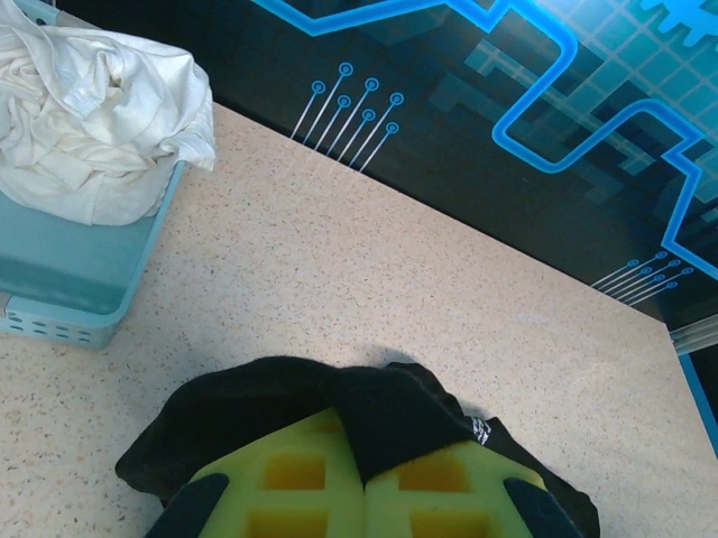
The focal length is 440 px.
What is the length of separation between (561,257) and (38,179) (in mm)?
743

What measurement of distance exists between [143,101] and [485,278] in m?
0.503

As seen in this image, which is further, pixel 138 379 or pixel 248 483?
pixel 138 379

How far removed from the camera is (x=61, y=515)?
29.5 cm

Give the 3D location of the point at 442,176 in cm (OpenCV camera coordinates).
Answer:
(12.3, -13.5, 64.2)

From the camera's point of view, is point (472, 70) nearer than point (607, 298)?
Yes

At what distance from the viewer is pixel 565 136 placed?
22.51 inches

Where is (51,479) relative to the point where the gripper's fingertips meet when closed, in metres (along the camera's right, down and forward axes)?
(-0.216, 0.113, 0.208)

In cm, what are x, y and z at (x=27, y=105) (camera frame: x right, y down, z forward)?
(-28.1, -13.8, 36.6)

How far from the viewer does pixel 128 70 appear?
1.274 ft

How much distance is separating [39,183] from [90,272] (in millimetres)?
93

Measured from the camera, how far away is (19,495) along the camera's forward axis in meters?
0.289

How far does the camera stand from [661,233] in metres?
0.693

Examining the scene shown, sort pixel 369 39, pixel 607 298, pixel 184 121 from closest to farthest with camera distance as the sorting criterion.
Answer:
pixel 184 121 < pixel 369 39 < pixel 607 298

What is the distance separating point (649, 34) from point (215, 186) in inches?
19.80

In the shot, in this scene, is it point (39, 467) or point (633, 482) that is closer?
point (39, 467)

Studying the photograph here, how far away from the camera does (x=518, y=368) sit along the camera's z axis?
23.62 inches

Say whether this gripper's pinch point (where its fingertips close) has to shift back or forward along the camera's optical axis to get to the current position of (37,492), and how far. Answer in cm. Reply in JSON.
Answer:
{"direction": "forward", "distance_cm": 20.2}

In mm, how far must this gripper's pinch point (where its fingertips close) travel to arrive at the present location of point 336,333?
389

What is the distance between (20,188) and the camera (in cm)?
37.5

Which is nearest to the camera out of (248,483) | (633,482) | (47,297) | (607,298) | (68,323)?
(248,483)

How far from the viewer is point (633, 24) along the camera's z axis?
459 mm

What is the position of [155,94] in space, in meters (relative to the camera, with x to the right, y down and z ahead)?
(-0.181, -0.155, 0.385)

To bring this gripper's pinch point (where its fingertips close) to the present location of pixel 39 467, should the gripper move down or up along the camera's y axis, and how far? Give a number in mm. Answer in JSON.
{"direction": "down", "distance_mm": 105}

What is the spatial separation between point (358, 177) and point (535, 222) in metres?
0.298

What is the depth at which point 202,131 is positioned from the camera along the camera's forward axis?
0.415 metres

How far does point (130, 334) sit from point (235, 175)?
227 mm
